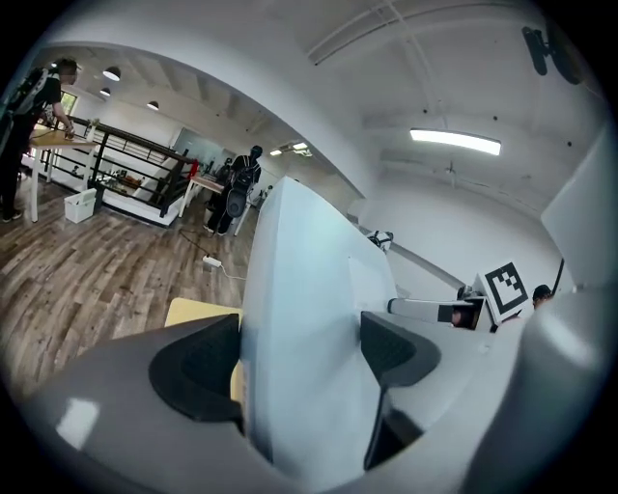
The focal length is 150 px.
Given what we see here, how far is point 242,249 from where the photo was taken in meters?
2.554

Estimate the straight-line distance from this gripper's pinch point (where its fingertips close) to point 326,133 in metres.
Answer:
3.053

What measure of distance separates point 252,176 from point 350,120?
7.403ft

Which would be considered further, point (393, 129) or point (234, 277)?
point (393, 129)

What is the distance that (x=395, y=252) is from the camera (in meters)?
2.967

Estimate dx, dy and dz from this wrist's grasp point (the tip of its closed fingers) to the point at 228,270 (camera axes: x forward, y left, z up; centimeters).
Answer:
(163.0, 101.8, -28.0)

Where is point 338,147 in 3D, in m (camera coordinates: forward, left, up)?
(2.527, -0.631, 1.938)

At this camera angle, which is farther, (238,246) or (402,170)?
(402,170)

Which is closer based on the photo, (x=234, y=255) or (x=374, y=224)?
(x=234, y=255)

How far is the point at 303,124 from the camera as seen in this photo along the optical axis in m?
2.028

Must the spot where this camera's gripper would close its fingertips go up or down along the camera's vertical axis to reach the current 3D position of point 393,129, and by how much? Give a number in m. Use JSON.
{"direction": "up", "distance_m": 2.276}

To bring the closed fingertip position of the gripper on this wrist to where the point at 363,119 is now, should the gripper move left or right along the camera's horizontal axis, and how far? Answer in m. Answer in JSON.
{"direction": "right", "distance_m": 1.226}

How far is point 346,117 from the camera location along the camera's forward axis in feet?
7.462

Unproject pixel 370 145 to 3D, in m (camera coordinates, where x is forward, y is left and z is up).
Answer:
(2.862, -1.495, 2.345)

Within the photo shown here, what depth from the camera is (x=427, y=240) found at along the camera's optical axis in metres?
2.494

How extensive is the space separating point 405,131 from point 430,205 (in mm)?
1614

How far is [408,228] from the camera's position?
9.205 feet

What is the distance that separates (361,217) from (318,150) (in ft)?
6.515

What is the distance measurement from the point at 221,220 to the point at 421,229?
397.7cm

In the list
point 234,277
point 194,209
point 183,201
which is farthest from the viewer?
point 194,209

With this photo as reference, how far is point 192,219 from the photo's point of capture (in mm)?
2407

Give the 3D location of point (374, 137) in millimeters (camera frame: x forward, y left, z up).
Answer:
(2775, -1585, 2525)

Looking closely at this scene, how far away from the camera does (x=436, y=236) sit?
2365 mm

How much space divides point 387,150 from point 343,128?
140.2cm

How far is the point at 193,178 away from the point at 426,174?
482.0cm

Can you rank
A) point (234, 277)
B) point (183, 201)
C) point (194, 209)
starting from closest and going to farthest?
point (234, 277) < point (183, 201) < point (194, 209)

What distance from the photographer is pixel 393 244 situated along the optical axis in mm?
3030
